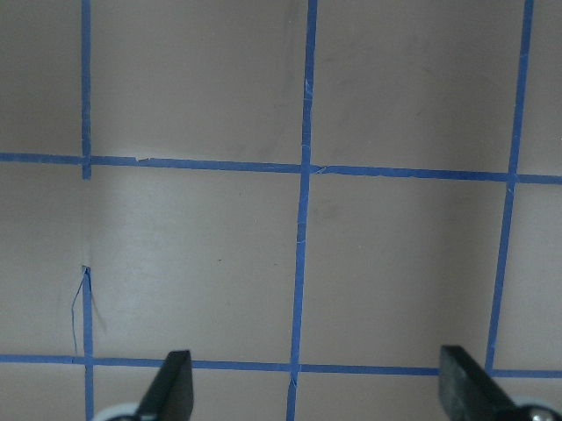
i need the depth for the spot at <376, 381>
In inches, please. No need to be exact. About 20 inches
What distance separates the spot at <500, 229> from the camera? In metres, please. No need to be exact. About 0.48 metres
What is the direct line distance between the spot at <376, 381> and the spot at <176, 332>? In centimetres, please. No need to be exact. About 25 centimetres
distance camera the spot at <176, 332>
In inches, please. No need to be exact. About 19 inches
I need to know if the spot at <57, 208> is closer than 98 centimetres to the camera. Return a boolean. True
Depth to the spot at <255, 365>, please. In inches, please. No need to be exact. About 19 inches
